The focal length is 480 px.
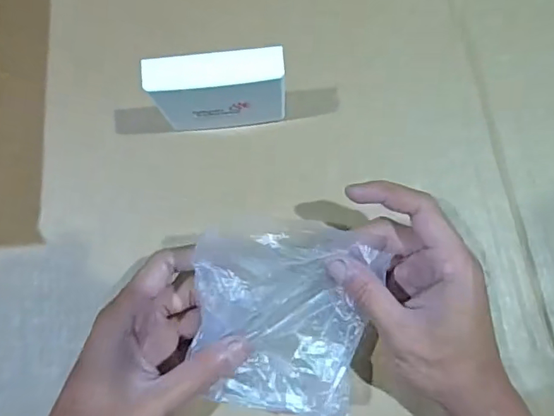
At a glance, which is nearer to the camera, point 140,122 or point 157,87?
point 157,87

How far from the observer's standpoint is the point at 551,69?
37.2 cm

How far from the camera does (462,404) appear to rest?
0.914 ft

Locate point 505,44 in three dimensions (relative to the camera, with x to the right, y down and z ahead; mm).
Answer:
(185, -133, 380)

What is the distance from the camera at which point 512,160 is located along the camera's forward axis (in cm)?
36.9

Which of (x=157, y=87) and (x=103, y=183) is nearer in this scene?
(x=157, y=87)

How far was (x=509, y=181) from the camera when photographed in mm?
366

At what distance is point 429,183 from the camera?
14.57 inches

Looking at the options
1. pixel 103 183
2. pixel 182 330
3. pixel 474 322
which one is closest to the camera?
pixel 474 322

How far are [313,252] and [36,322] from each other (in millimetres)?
207

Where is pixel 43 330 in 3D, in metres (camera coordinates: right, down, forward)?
(-0.163, 0.085, 0.350)

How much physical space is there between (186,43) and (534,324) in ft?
1.10

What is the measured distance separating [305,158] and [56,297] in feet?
0.69

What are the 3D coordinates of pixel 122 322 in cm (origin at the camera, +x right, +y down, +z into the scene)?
(-8.9, 6.5, 28.9)

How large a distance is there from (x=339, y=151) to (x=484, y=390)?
0.19 meters

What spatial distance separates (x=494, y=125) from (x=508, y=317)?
0.471ft

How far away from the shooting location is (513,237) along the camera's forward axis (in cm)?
36.0

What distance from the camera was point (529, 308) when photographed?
351 mm

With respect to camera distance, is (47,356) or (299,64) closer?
(47,356)

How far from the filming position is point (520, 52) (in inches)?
14.84

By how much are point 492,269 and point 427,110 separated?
0.13m

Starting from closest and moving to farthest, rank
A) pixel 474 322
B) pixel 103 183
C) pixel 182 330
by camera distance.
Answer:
pixel 474 322 < pixel 182 330 < pixel 103 183

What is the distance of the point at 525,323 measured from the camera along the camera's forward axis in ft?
1.15
